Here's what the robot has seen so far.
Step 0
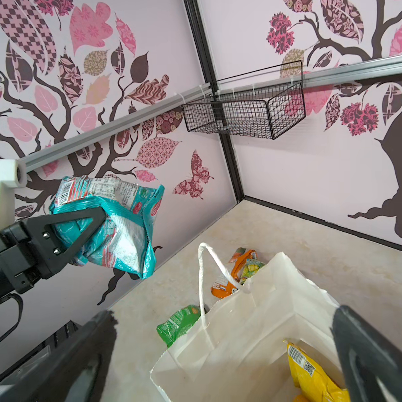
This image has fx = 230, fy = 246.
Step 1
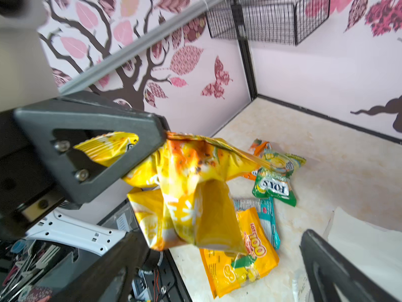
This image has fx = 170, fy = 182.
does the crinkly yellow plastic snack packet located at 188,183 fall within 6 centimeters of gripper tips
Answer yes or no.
Yes.
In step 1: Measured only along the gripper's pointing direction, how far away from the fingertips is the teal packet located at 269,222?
26.0 centimeters.
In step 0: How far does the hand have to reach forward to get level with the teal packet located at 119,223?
18.3 centimeters.
